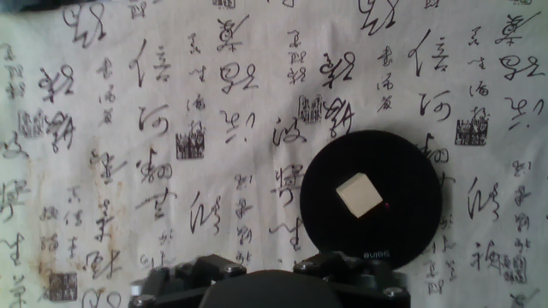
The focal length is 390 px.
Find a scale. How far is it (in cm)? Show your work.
Location: (402, 231)
Endpoints: (303, 179), (441, 212)
Span in pixels = sqrt((441 - 303)^2 + (212 - 179)^2) = 142 px
True span: about 14.8 cm
Distance from the camera = focal length * true span / span in pixels = 390 * 14.8 / 142 = 40.6 cm
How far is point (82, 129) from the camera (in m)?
0.42
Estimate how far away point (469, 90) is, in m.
0.42
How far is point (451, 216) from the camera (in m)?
0.42
